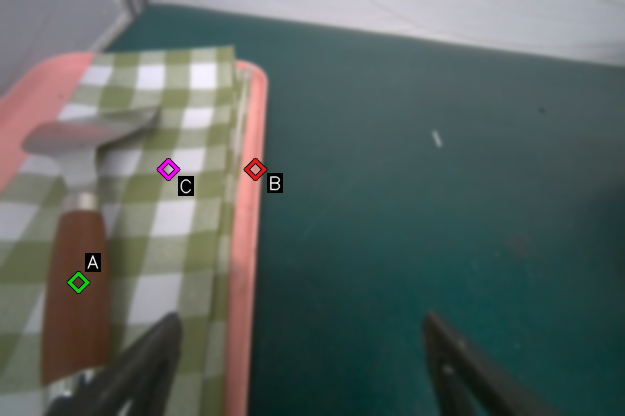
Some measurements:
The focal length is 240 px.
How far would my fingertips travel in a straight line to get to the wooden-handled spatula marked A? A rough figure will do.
Around 117 mm
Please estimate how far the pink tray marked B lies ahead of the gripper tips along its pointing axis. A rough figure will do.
Around 109 mm
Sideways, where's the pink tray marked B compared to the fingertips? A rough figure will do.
Left 35 mm
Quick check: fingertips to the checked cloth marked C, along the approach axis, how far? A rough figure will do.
Around 100 mm
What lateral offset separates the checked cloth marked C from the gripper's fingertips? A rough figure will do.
Left 96 mm
